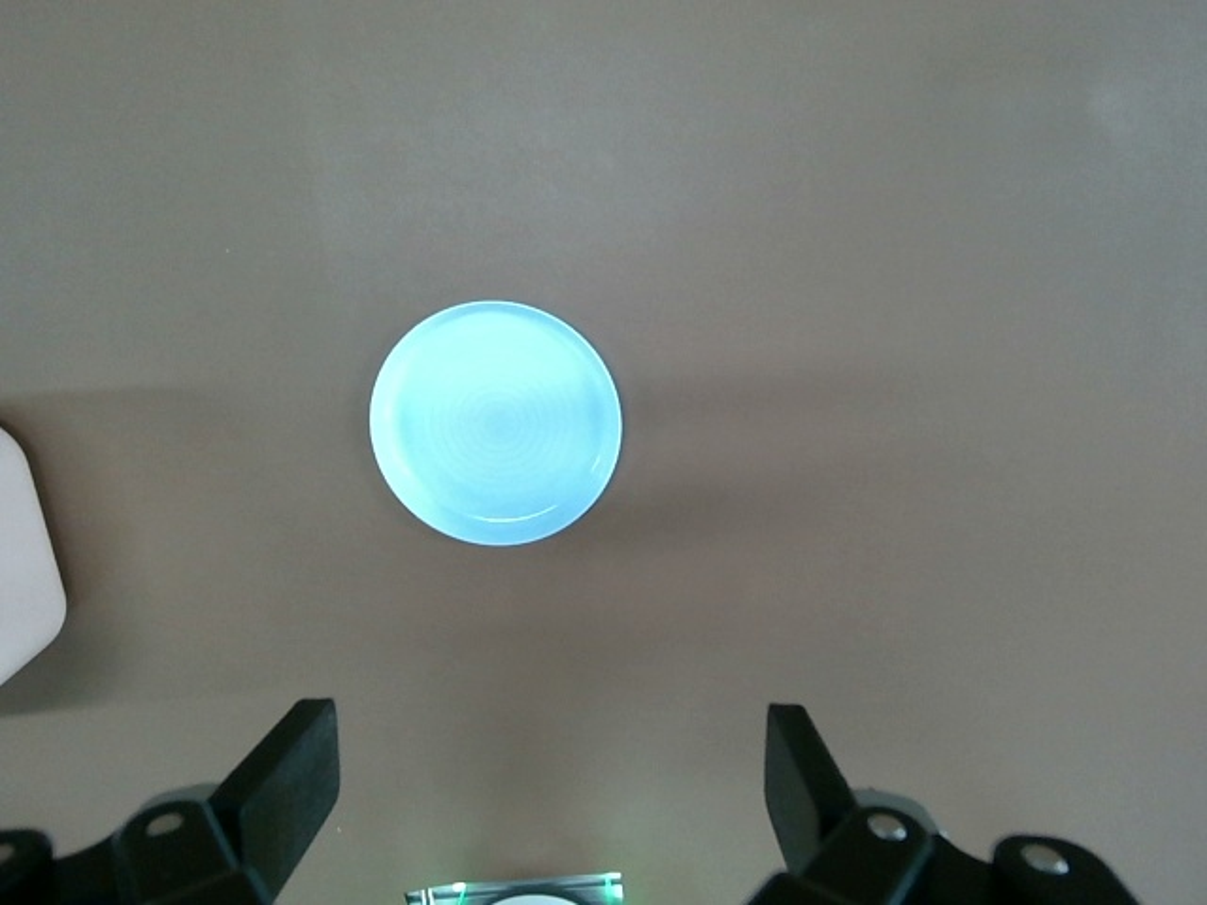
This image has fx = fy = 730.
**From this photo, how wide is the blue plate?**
The blue plate: about 184 millimetres.

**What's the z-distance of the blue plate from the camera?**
Roughly 545 millimetres from the viewpoint.

